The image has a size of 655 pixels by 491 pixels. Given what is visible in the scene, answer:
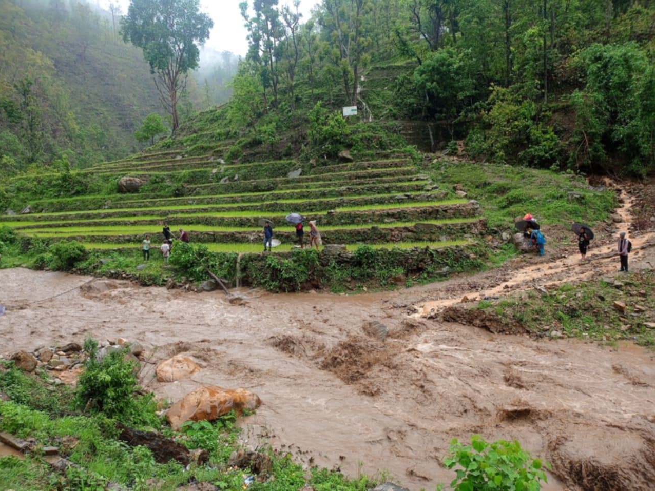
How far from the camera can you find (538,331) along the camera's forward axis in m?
9.07

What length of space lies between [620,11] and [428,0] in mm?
12694

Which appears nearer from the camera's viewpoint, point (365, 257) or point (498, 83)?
point (365, 257)

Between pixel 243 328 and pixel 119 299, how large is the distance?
5.83 m

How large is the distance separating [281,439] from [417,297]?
702 cm

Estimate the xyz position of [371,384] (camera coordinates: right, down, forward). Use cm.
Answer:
(88, 275, 756)

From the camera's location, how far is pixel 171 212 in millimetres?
21426

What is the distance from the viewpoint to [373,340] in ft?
30.9

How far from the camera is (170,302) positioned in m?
13.4

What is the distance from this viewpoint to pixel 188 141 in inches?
1431

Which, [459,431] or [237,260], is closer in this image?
[459,431]

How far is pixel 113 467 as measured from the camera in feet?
14.6

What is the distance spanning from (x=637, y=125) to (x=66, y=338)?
23.1 metres

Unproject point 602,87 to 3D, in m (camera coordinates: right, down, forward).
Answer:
(13.70, -7.84, 19.02)

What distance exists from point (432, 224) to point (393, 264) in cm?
254

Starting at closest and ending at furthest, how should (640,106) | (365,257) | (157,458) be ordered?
1. (157,458)
2. (365,257)
3. (640,106)

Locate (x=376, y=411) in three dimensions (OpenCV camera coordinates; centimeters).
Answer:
(87, 294, 674)

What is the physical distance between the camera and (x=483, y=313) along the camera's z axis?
964 centimetres

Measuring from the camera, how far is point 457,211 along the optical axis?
15.6 m

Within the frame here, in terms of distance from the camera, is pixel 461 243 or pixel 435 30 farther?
pixel 435 30

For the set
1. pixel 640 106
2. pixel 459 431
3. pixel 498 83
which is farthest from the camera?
pixel 498 83

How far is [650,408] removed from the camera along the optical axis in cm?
634

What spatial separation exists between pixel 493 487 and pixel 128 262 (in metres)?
16.7
